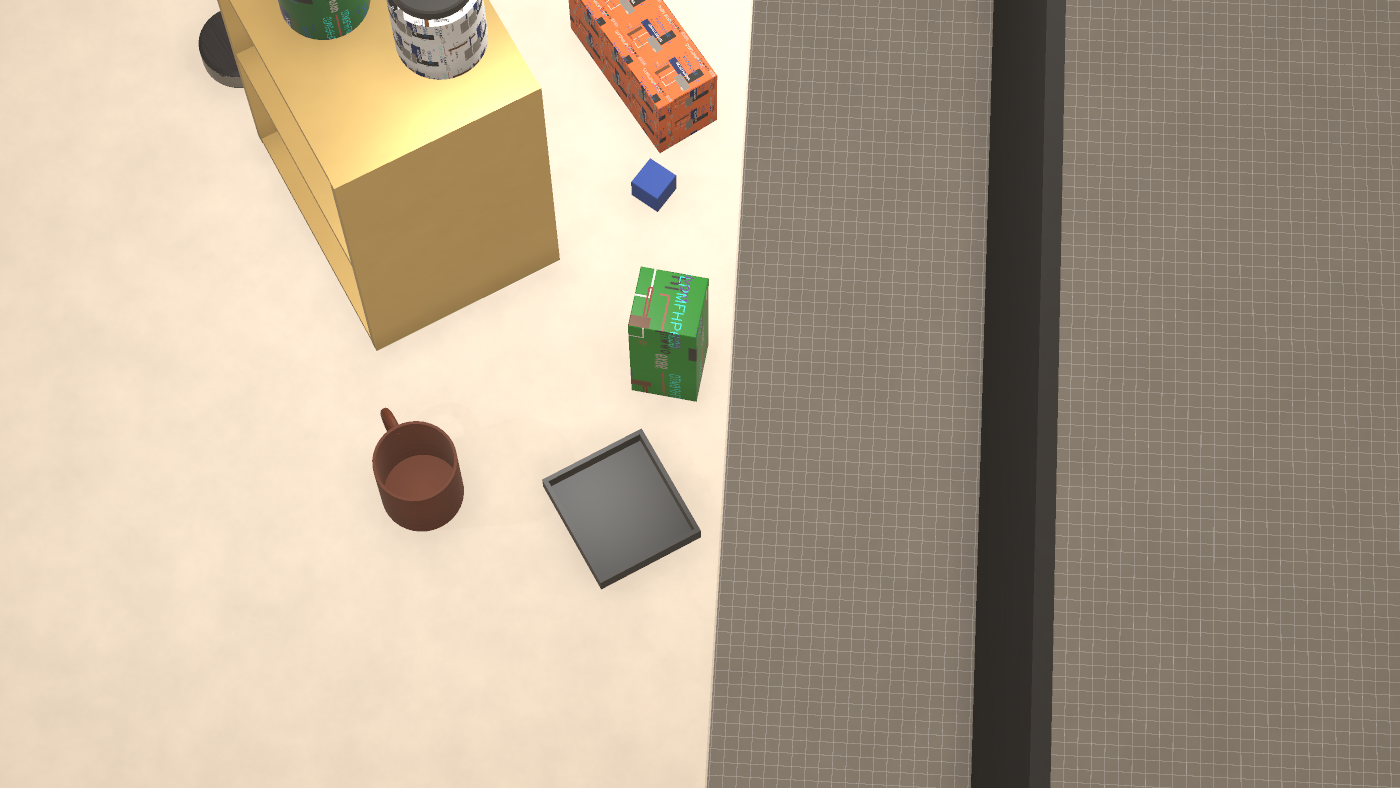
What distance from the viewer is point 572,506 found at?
3.26m

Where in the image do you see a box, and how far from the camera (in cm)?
(669,333), 313.9 cm

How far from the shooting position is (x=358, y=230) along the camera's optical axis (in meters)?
3.05

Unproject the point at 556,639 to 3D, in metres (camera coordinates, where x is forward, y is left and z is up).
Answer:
(3.213, 0.145, -0.248)

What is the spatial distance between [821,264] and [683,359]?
35.59 inches

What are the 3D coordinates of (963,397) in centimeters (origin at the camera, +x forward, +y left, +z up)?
(401.0, -33.3, -0.4)

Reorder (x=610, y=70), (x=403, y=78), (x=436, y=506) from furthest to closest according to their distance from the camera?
(x=610, y=70), (x=436, y=506), (x=403, y=78)

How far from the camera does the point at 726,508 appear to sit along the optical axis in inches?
155.81

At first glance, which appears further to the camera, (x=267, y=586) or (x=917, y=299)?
(x=917, y=299)

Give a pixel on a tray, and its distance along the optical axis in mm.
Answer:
(621, 508), 3259 mm

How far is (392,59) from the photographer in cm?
299.1

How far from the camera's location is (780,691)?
3874mm

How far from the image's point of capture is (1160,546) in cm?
393.9

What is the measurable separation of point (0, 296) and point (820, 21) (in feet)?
4.25

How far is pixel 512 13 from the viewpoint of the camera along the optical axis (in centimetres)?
346.5

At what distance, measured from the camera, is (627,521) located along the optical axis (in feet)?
10.68

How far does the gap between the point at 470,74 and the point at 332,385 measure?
468 millimetres

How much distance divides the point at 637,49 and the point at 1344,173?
120.2cm

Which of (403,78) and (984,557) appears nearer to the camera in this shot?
(403,78)
